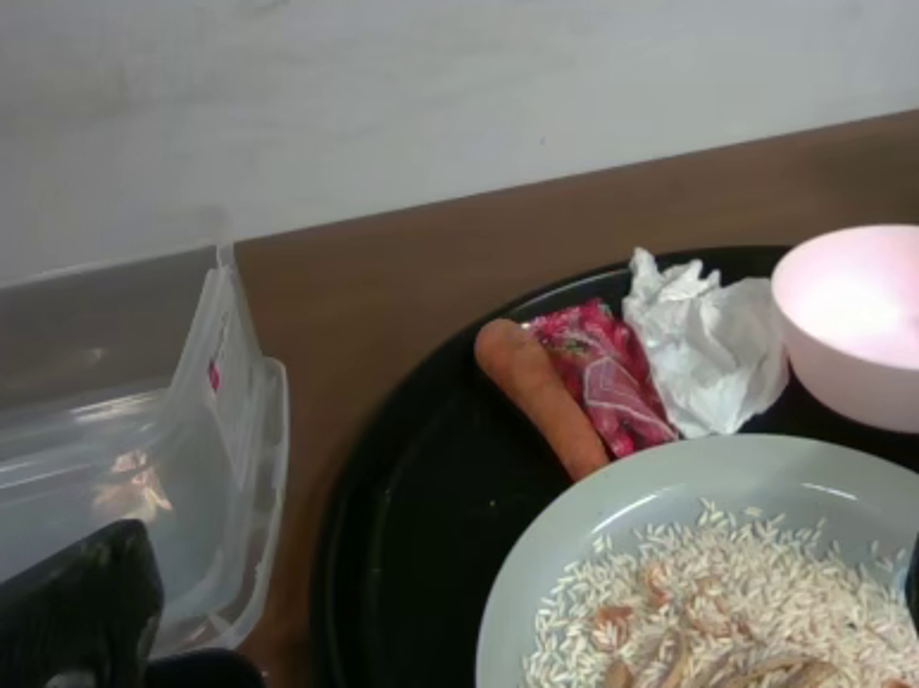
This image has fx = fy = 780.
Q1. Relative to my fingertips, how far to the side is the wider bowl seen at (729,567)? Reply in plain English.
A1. Compared with the fingertips, the wider bowl seen at (729,567) sits off to the side by 69 mm right.

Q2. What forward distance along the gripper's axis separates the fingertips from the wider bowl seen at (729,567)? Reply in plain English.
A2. Along the gripper's pointing direction, the wider bowl seen at (729,567) lies ahead of the fingertips by 138 mm.

